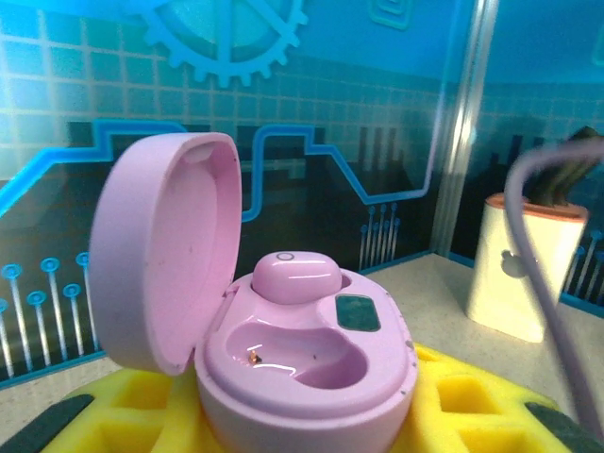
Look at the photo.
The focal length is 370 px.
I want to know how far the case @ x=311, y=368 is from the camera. 65 mm
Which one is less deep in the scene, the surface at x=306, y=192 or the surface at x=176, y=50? the surface at x=176, y=50
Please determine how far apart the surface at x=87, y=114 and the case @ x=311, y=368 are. 465 mm
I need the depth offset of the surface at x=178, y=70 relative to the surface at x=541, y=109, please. -277 mm
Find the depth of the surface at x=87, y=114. 424 mm
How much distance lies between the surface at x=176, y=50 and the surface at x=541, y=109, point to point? 713 mm
